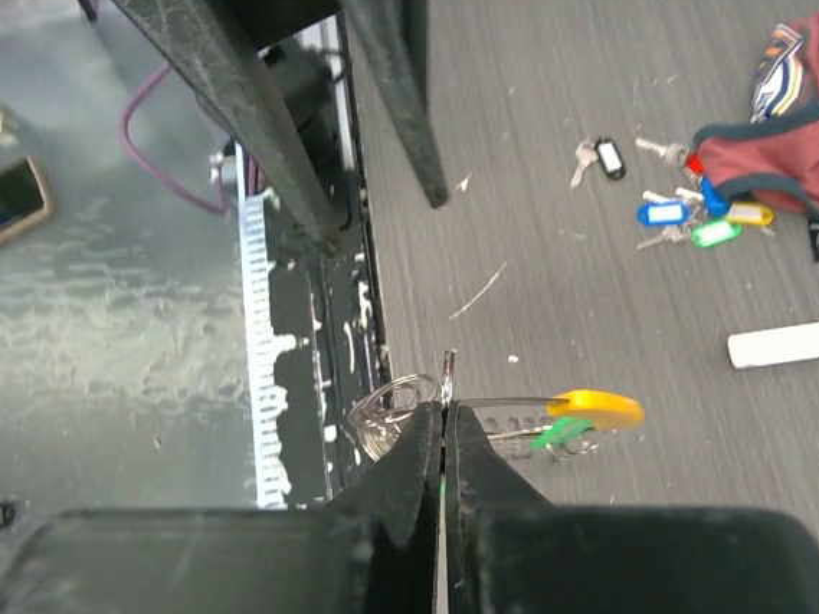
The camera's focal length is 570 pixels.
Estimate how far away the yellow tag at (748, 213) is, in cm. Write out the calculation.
Actual size ≈ 4.0 cm
Edges: (729, 211), (772, 216)
Apparent size = √((772 − 729)² + (216 − 211)²) = 43 px
Distance = focal length × actual size ÷ apparent size = 570 × 4.0 ÷ 43 = 53.0 cm
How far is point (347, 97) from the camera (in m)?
0.614
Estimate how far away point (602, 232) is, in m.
0.548
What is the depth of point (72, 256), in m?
0.597
